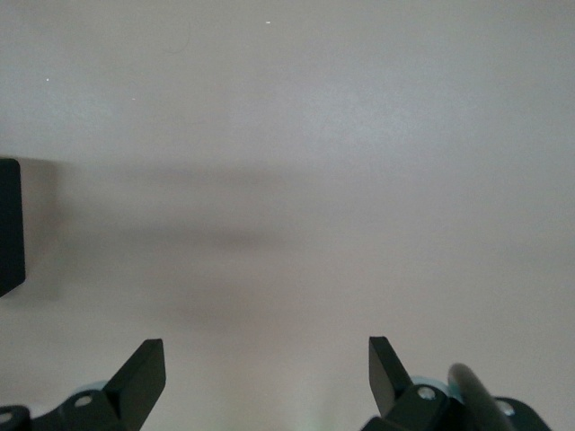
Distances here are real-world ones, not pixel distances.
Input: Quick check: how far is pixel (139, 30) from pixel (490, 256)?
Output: roughly 67.6cm
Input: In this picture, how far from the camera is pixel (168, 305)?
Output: roughly 62.7cm
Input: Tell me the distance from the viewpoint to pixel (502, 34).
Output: roughly 51.2cm
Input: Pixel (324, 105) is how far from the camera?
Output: roughly 54.4cm
